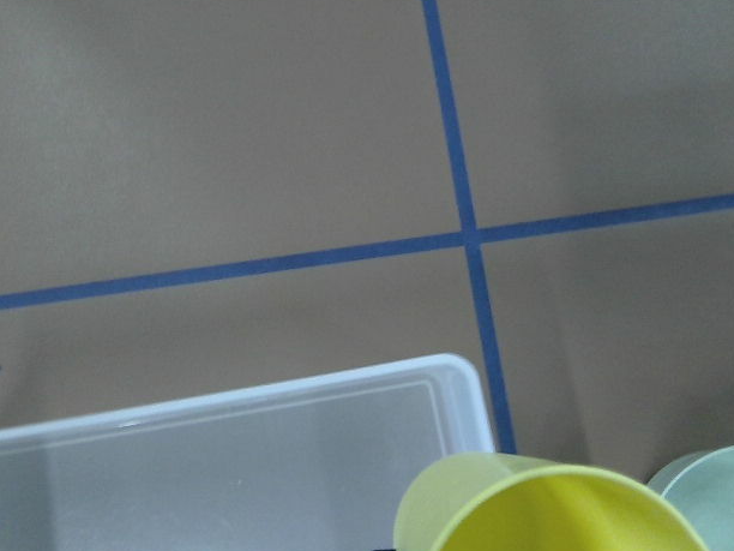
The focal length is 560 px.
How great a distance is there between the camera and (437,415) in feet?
1.111

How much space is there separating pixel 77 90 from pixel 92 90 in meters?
0.011

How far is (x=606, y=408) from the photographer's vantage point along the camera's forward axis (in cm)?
33.6

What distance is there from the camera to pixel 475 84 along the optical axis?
36.8 centimetres

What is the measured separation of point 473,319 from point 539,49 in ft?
0.601

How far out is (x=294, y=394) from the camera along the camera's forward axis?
0.345 meters

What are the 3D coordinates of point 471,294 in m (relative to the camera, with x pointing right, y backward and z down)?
(0.066, -0.349, 0.012)

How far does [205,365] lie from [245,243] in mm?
82

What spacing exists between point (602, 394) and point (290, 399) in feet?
0.623

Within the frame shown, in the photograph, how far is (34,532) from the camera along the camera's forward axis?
34.0 cm

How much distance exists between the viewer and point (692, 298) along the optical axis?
0.342m

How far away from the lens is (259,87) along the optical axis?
1.232ft

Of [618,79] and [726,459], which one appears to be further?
[618,79]

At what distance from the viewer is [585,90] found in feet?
1.192

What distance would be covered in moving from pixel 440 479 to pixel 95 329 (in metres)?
0.256

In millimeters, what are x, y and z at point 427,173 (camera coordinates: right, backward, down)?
(39, -361, -66)

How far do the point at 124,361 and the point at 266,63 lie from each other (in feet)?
0.715

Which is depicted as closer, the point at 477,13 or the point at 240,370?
the point at 240,370

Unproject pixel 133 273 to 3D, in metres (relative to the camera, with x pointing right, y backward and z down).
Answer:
(-0.152, -0.363, -0.002)

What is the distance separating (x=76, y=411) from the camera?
35.2 centimetres

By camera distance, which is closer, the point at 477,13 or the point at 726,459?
the point at 726,459
